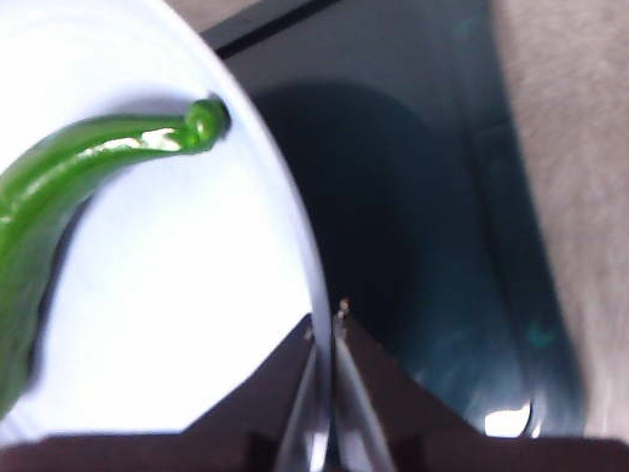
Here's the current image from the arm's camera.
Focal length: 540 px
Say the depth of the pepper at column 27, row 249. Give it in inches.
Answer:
That's 6.7 inches.
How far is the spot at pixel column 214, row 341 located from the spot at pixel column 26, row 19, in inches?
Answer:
They're about 4.2 inches apart.
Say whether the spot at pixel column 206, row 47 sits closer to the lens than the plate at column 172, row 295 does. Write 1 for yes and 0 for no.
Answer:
1
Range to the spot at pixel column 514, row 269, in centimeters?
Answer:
14.8 centimeters.
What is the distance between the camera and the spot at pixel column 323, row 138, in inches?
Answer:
About 7.2 inches from the camera.
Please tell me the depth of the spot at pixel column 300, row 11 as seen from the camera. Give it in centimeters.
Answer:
Roughly 18.5 centimeters.
